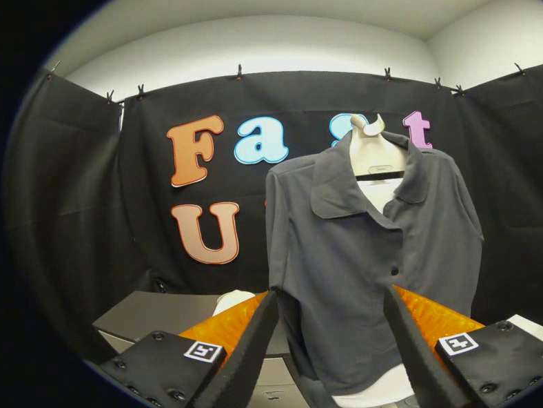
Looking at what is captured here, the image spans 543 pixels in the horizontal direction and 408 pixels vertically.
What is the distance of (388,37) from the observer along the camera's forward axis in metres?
1.103

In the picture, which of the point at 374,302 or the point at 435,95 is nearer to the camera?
the point at 374,302

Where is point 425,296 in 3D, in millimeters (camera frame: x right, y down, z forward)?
(299, 224, 345)

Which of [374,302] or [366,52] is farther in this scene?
[366,52]

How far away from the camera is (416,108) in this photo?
97.9cm

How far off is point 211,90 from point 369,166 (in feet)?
3.297

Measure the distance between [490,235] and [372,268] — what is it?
1097mm

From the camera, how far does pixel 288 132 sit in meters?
1.011

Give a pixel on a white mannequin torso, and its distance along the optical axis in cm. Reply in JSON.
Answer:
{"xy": [375, 154], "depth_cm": 39.6}

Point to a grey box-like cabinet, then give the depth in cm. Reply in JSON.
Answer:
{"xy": [157, 313], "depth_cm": 51.1}

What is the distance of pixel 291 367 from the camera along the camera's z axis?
0.335 meters

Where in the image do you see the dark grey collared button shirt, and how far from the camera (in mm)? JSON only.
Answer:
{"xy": [364, 255], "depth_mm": 368}

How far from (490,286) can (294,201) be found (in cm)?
135.5

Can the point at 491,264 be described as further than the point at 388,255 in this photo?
Yes

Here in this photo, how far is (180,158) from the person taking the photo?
3.389ft

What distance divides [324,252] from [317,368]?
32.3 cm

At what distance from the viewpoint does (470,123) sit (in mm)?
872

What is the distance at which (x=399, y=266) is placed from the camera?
358 millimetres

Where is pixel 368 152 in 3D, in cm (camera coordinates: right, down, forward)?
(18.4, -11.7, 39.9)

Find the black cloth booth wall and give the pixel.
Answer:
[529,172]

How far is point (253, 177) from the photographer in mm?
1028
